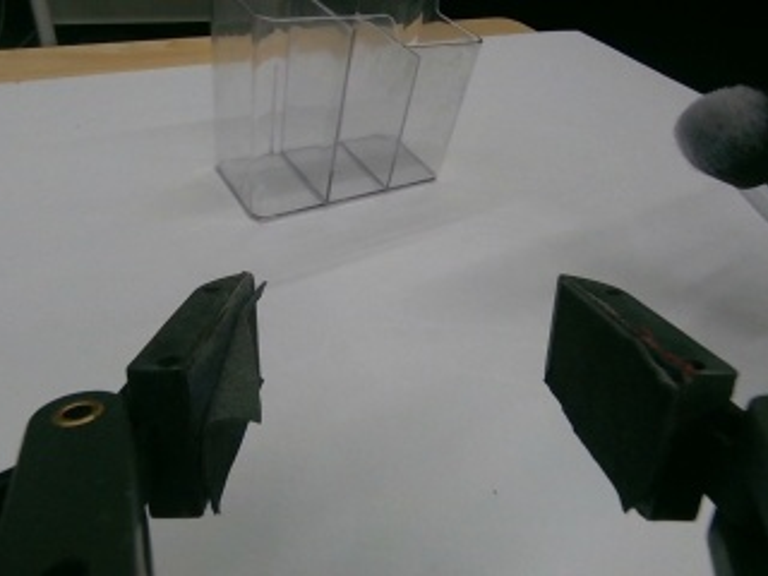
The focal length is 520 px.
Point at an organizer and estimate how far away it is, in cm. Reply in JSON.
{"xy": [342, 73], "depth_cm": 23.4}
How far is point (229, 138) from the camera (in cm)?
26.7
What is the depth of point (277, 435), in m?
0.19
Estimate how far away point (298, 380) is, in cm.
20.8
